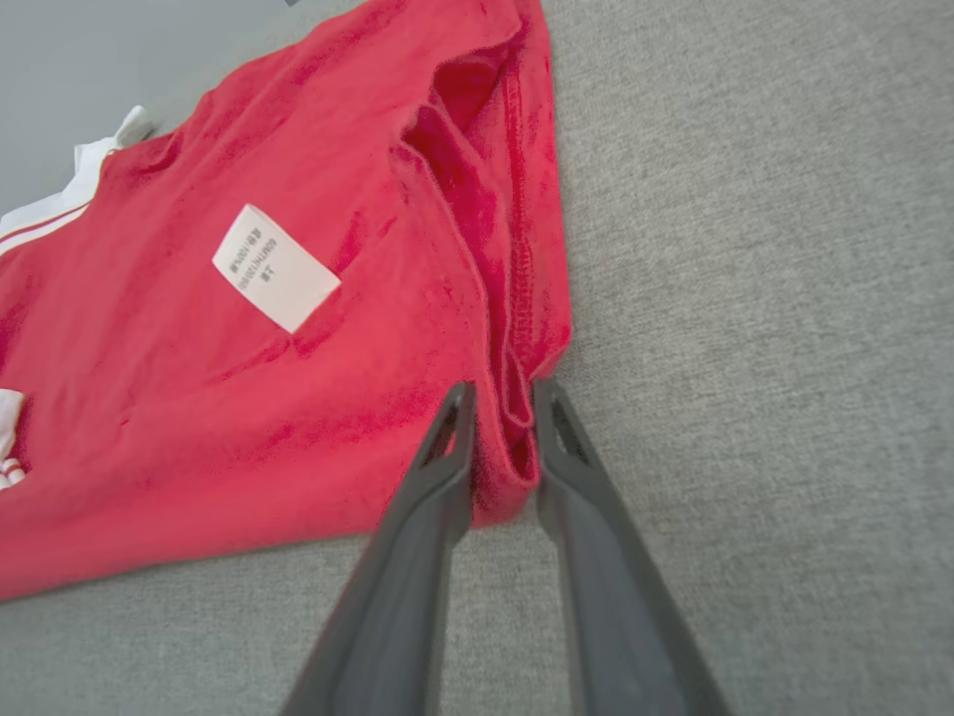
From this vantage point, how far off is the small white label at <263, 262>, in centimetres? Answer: 14.4 cm
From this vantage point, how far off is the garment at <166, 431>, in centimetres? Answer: 17.2 cm
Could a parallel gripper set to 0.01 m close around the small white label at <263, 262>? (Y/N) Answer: N
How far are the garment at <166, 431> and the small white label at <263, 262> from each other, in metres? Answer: 0.077 m
